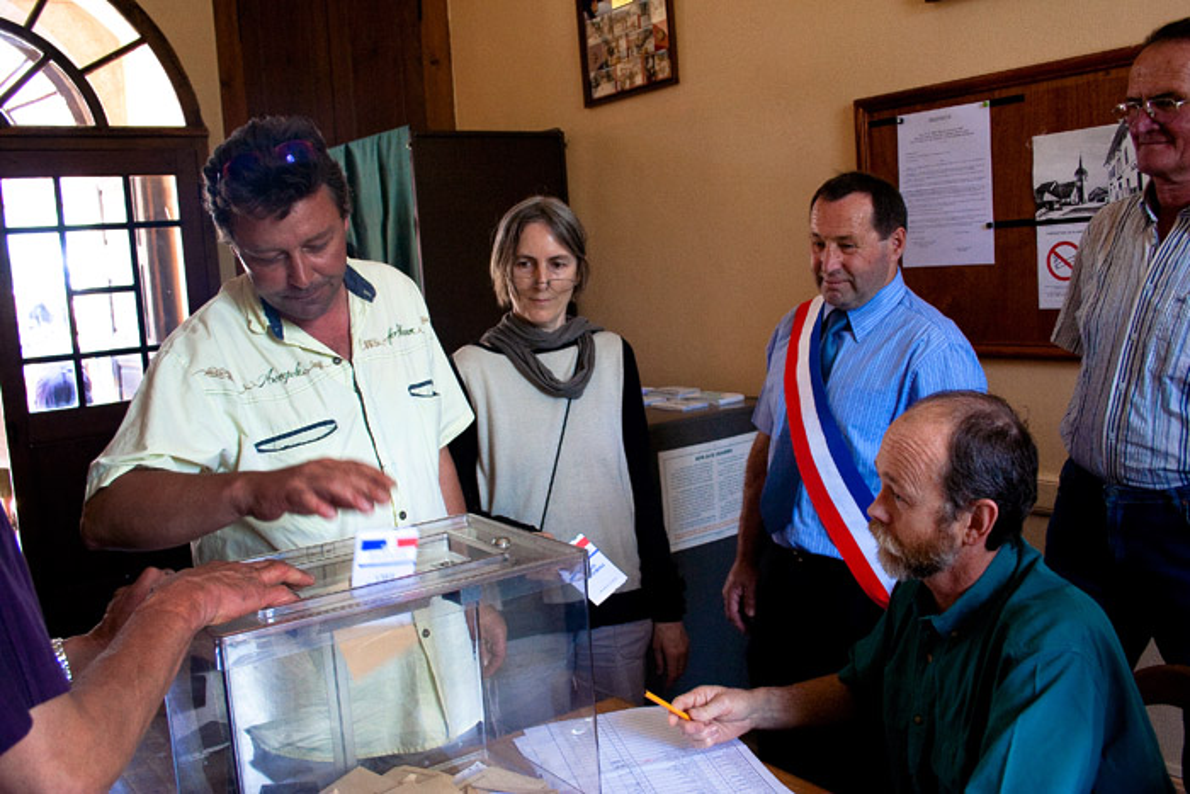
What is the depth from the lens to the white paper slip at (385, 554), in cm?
110.5
